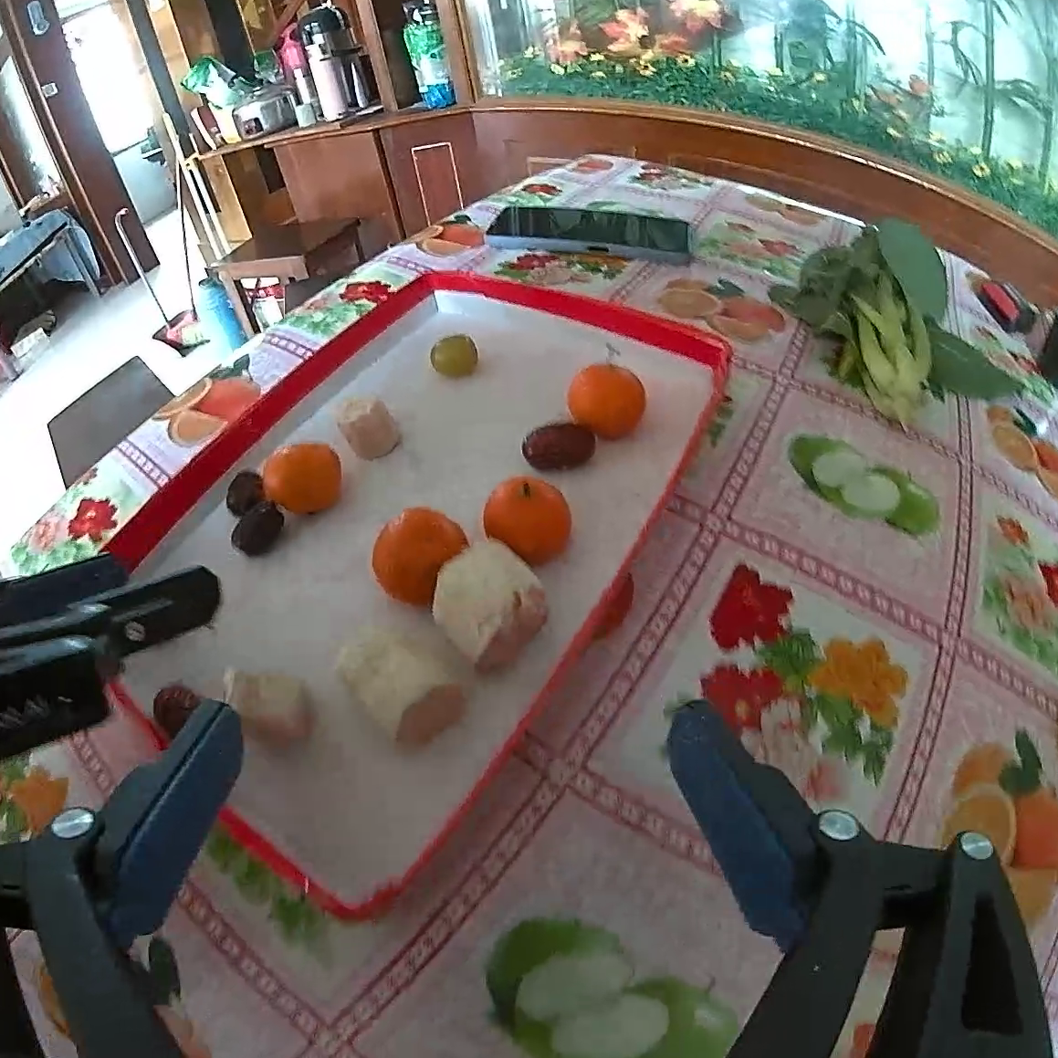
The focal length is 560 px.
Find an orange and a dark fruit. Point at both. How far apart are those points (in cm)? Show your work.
Orange: at (422, 540), depth ≈ 20.1 cm
Dark fruit: at (255, 536), depth ≈ 23.8 cm
Difference across the image ≈ 7.7 cm
Depth difference = 23.8 - 20.1 = 3.7 cm
Total distance = √(difference across the image² + depth difference²) = √(7.7² + 3.7²) = 8.5 cm
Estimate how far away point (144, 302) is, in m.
2.54
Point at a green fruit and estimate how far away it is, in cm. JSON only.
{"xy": [452, 355], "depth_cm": 29.0}
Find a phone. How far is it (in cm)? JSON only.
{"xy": [630, 235], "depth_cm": 37.4}
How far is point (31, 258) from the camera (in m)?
2.34
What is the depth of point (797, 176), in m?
0.78
